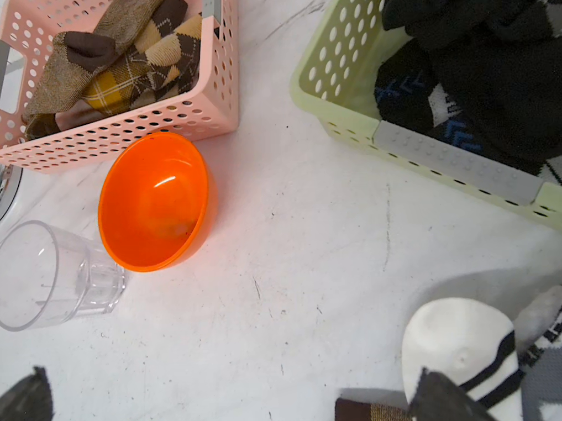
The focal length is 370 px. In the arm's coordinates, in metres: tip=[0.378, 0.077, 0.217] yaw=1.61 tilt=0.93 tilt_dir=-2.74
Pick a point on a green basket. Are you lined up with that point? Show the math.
Green basket: at (346, 41)
Going straight down, the gripper lands at: (351, 363)
Error right in the picture: about 0.028 m
Error up in the picture: about 0.206 m
Picture right, in the arm's axes = (cos(yaw), sin(yaw)) = (cos(1.61), sin(1.61)) = (-0.039, 0.999)
Picture up, in the arm's axes = (-sin(yaw), cos(yaw)) = (-0.999, -0.039)
Move = error right * picture right + error up * picture up = 0.028 * (-0.039, 0.999) + 0.206 * (-0.999, -0.039) = (-0.207, 0.020) m
New position = tip + move = (0.378, 0.077) + (-0.207, 0.020) = (0.171, 0.097) m
Distance to move = sqrt((-0.207)^2 + 0.020^2) = 0.208 m
Lined up (within 0.02 m)? 0.208 >= 0.02, so no
